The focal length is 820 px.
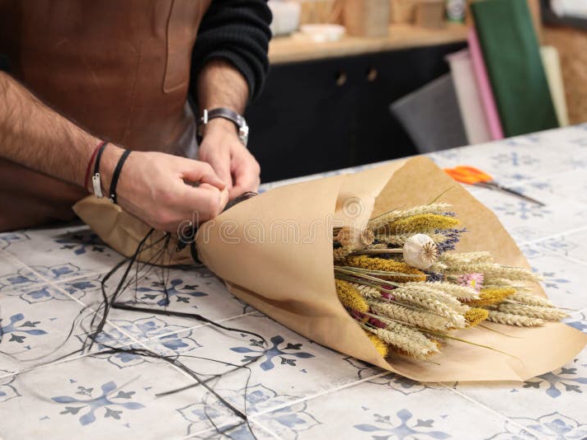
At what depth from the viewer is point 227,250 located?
3.90 ft

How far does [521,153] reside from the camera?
2.01 metres

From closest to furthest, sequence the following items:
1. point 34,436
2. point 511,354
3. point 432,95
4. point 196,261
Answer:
point 34,436, point 511,354, point 196,261, point 432,95

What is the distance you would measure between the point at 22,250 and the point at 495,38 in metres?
2.48

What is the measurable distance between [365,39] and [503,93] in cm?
61

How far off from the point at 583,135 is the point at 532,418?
1.42 meters

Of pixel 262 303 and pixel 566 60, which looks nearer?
pixel 262 303

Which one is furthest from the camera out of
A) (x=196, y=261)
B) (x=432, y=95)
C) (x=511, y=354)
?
(x=432, y=95)

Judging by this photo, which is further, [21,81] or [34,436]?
[21,81]

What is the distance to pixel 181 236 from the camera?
128cm

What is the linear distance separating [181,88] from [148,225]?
43 centimetres

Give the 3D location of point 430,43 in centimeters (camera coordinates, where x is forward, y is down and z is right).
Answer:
(358, -78, 60)

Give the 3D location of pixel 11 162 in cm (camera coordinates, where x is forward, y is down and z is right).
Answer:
(151, -11, -52)

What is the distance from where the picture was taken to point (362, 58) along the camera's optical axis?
10.9 ft

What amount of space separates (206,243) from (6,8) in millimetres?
619

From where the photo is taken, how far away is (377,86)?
3436 millimetres

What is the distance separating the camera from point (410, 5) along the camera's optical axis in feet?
12.3

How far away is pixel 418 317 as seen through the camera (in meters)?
1.00

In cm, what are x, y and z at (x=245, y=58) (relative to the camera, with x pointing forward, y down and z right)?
(173, -34, -10)

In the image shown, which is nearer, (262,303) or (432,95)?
(262,303)

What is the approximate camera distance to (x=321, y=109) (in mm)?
3278

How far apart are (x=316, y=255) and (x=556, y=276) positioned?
18.9 inches

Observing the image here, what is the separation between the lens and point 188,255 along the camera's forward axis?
1.31 m
